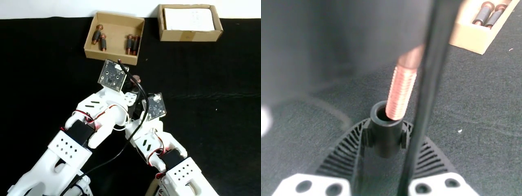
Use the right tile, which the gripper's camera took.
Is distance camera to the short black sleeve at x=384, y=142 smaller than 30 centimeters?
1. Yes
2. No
1.
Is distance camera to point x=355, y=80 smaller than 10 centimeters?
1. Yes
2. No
2.
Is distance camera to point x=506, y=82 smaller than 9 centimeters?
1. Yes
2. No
2.
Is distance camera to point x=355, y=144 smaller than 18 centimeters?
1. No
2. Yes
2.
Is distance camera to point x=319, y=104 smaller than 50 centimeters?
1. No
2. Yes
2.
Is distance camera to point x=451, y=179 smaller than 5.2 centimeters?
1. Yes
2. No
2.
